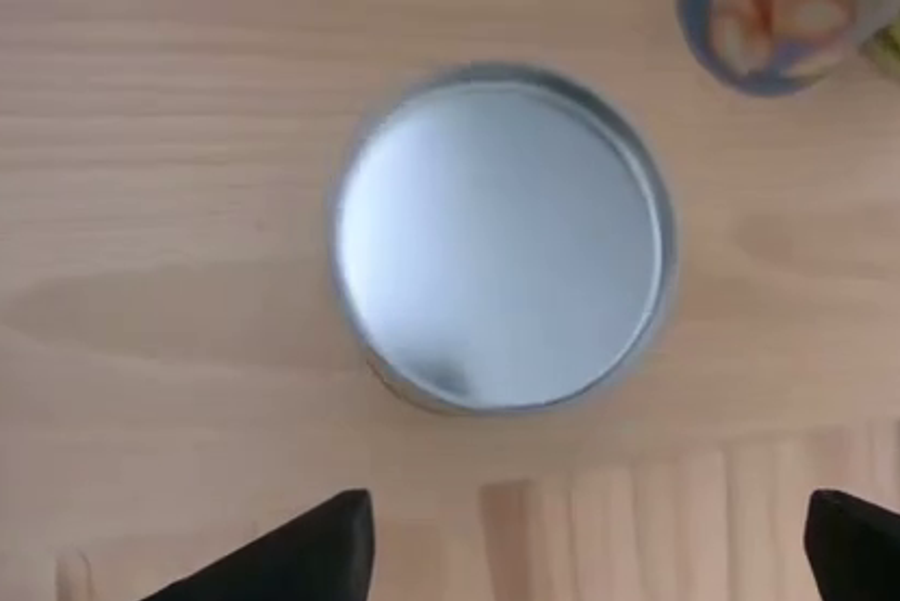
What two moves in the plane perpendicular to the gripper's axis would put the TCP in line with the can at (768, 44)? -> 2.5 inches to the right; 3.2 inches up
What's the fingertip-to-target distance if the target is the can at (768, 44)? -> 7.3 inches
